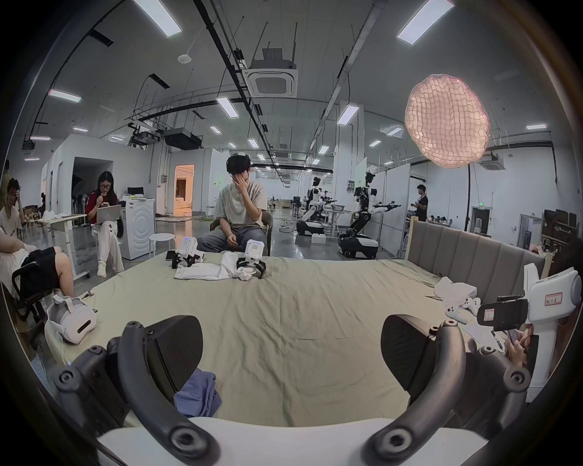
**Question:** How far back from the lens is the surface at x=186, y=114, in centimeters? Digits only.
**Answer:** 492.6

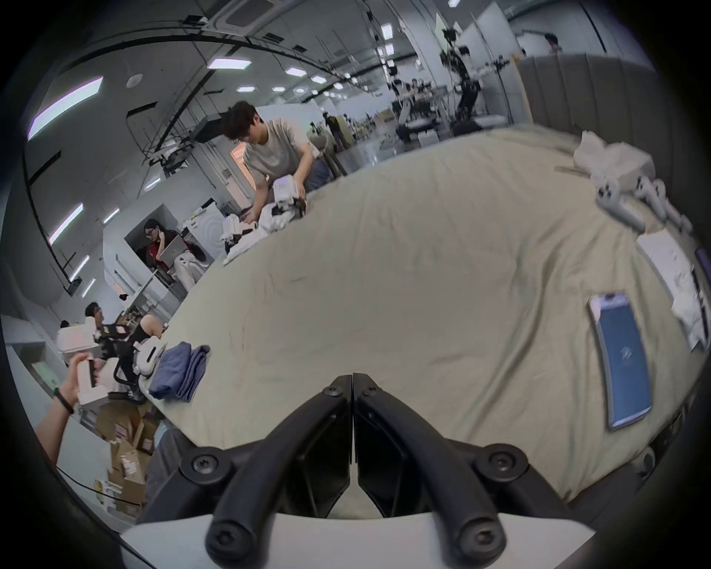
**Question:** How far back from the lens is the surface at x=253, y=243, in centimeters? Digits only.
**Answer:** 83.2

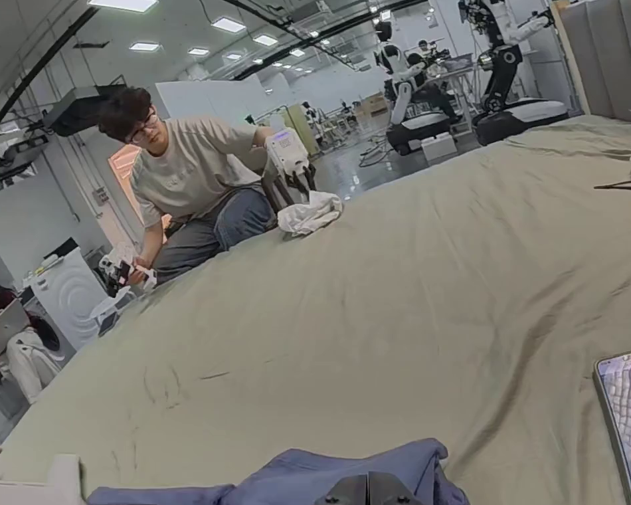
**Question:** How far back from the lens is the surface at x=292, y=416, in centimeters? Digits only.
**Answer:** 37.7

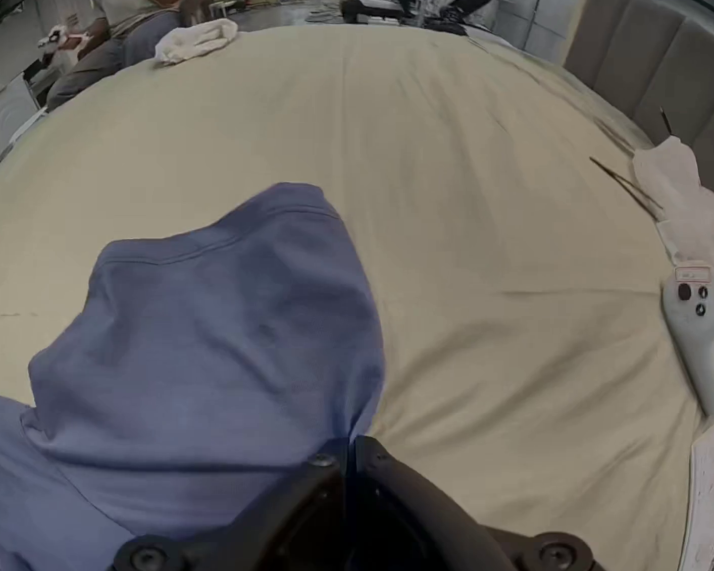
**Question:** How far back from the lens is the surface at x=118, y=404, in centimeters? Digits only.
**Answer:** 9.8

